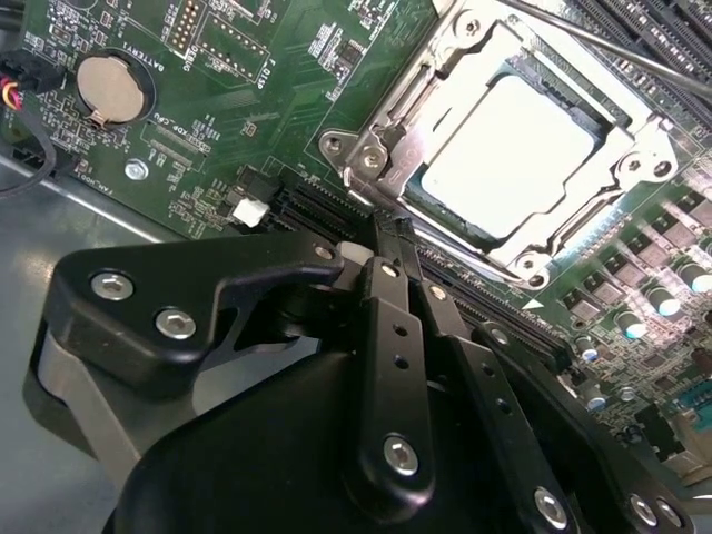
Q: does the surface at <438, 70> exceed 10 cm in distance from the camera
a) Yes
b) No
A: a) Yes
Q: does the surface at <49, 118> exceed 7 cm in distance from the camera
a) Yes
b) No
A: a) Yes
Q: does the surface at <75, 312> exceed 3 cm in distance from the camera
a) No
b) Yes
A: b) Yes
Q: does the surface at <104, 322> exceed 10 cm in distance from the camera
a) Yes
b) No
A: b) No
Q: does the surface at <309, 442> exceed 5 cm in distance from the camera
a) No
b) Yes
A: b) Yes
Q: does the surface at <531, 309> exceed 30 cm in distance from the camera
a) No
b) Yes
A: a) No
